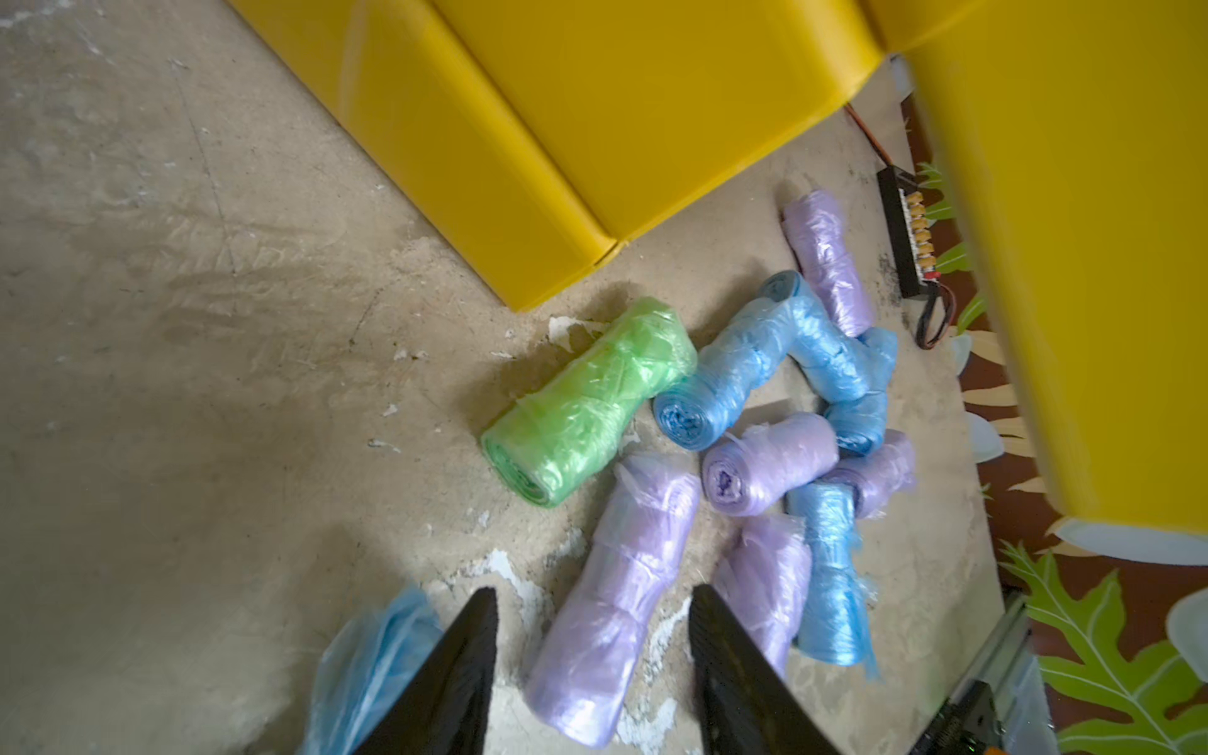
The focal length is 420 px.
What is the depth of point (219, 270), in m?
0.14
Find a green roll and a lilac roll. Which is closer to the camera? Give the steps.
Green roll: at (555, 438), depth ≈ 15.5 cm
Lilac roll: at (757, 467), depth ≈ 22.3 cm
Compare the depths: 15.5 < 22.3
Answer: green roll
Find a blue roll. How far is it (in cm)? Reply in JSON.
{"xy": [698, 407], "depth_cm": 20.6}
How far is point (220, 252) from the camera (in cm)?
13.6
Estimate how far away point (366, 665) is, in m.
0.12
